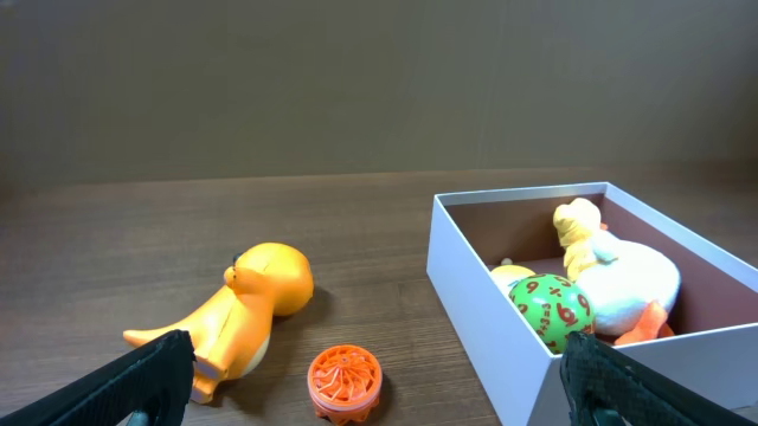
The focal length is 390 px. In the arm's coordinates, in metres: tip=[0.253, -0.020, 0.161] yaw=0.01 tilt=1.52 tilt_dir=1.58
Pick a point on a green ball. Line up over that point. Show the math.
Green ball: at (551, 302)
Spot straight below the gripper: below the image
Error right in the image ≈ 0.127 m
Error up in the image ≈ 0.147 m
Image right, in the arm's axes = (cos(yaw), sin(yaw)) = (cos(0.01), sin(0.01)) = (1.000, 0.010)
Image up, in the arm's axes = (-sin(yaw), cos(yaw)) = (-0.010, 1.000)
Move = error right · image right + error up · image up = 0.127 · (1.000, 0.010) + 0.147 · (-0.010, 1.000) = (0.126, 0.148) m
Goal = tip + move = (0.253, -0.020) + (0.126, 0.148) = (0.379, 0.128) m
Distance to move = √(0.126² + 0.148²) = 0.194 m
Lined up already (within 0.02 m)? 0.194 ≥ 0.02, so no
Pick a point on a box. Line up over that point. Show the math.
Box: at (490, 224)
Spot straight below the gripper: below the image
Error right in the image ≈ 0.115 m
Error up in the image ≈ 0.268 m
Image right, in the arm's axes = (cos(yaw), sin(yaw)) = (cos(0.01), sin(0.01)) = (1.000, 0.010)
Image up, in the arm's axes = (-sin(yaw), cos(yaw)) = (-0.010, 1.000)
Move = error right · image right + error up · image up = 0.115 · (1.000, 0.010) + 0.268 · (-0.010, 1.000) = (0.112, 0.269) m
Goal = tip + move = (0.253, -0.020) + (0.112, 0.269) = (0.365, 0.249) m
Distance to move = √(0.112² + 0.269²) = 0.291 m
Lined up already (within 0.02 m)? 0.291 ≥ 0.02, so no
